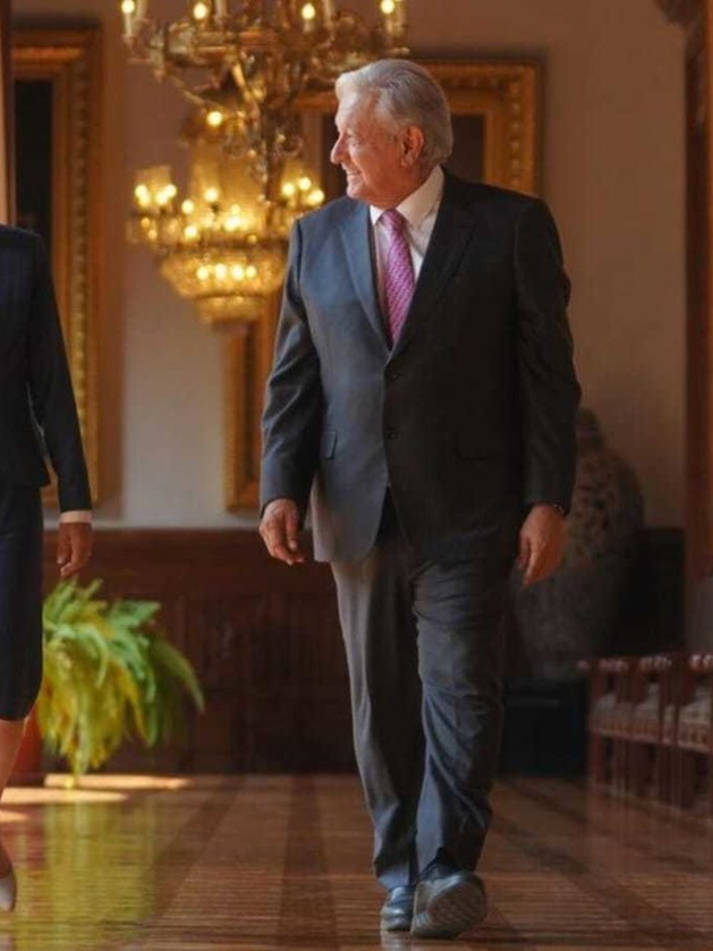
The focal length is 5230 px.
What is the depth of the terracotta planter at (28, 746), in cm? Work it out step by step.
Opposite edges: (34, 711), (13, 787)
True size ≈ 37.0 cm
Size in pixels = √((34 − 13)² + (787 − 711)²) = 79 px
Depth = focal length × true size / size in pixels = 5230 × 37.0 / 79 = 2449.5 cm
